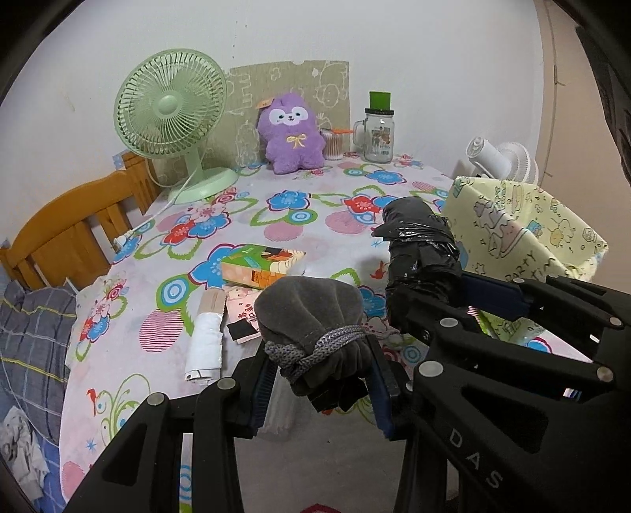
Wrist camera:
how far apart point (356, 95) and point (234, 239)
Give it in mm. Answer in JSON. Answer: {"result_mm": 554}
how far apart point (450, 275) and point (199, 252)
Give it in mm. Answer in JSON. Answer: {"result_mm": 296}
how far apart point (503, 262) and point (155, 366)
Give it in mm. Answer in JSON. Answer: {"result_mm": 318}
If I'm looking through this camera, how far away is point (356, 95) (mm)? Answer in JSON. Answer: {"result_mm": 538}
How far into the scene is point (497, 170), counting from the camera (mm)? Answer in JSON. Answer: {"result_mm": 597}
